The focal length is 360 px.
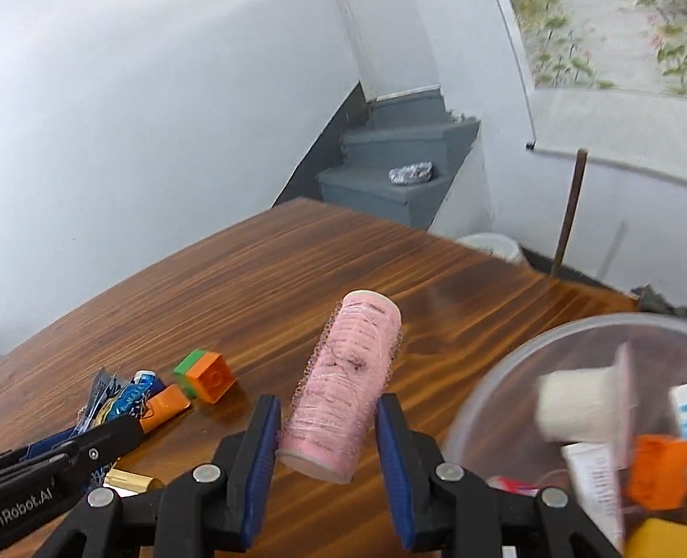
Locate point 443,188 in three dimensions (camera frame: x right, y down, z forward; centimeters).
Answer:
(39.0, -35.8, 134.6)

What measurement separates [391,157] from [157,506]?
5.627 feet

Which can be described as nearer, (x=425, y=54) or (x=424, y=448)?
(x=424, y=448)

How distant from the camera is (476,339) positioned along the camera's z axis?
0.26 metres

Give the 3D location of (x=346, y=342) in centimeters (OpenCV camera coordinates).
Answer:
(0.1, 2.1, 12.2)

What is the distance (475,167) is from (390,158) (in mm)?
437

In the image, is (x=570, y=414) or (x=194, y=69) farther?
(x=194, y=69)

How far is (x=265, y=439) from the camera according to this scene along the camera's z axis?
88 mm

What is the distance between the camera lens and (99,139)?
1414 millimetres

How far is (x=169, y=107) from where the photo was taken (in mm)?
1537

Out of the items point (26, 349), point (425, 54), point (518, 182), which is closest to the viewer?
point (26, 349)

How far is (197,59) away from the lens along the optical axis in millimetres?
1509

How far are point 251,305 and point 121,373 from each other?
0.603 feet

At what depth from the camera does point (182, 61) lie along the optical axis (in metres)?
1.48

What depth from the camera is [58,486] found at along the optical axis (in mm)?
77

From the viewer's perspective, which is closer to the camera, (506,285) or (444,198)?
(506,285)

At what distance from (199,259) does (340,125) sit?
1.61m

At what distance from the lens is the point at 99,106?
53.36 inches

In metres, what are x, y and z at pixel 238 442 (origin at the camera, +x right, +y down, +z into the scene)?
(-0.028, 0.044, 0.087)

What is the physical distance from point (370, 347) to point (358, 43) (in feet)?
7.24

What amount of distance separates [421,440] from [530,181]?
134.9cm

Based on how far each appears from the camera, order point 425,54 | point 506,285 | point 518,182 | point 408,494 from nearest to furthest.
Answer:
point 408,494 < point 506,285 < point 518,182 < point 425,54

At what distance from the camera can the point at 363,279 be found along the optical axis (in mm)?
397
